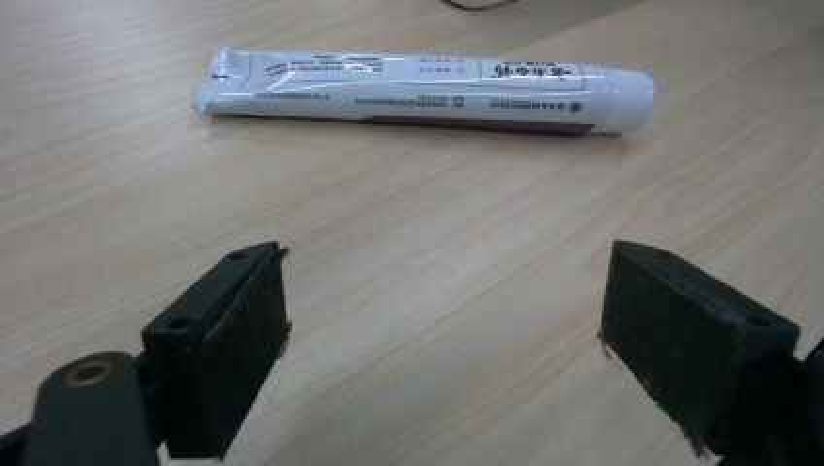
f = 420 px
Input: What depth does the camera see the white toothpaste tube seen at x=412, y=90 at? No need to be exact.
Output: Looks like 18 centimeters.
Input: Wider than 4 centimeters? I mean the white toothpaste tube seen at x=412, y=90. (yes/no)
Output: no
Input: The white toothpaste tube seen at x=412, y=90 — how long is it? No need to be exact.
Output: close to 20 centimeters
